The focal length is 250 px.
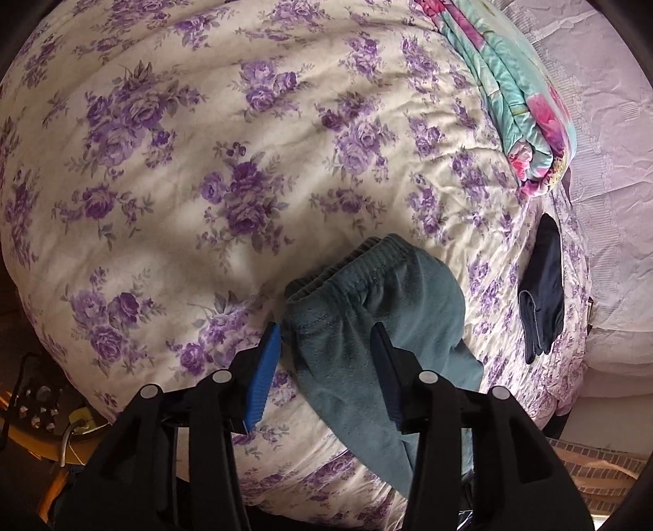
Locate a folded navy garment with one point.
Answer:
(543, 294)

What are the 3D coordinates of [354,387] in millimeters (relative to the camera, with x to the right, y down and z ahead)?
(18, 71, 137)

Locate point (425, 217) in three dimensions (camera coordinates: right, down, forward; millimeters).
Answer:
(88, -45, 204)

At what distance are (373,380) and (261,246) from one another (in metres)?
0.10

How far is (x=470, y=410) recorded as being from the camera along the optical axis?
61mm

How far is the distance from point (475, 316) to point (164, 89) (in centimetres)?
36.6

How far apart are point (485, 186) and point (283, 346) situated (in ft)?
0.93

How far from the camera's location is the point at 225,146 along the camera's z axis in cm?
12.2

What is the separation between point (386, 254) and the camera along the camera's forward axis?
0.482 ft

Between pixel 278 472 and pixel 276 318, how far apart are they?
0.410 feet

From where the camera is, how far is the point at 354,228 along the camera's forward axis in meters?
0.17

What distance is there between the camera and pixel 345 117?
0.523 ft

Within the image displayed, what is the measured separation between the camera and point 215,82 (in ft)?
0.36

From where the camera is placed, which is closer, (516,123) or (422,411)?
(422,411)

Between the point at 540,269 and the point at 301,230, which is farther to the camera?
the point at 540,269

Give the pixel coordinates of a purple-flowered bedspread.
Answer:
[203, 163]

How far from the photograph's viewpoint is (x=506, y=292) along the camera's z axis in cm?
30.7

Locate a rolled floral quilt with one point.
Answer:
(527, 101)

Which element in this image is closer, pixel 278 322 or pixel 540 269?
pixel 278 322

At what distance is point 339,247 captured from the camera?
16.5cm
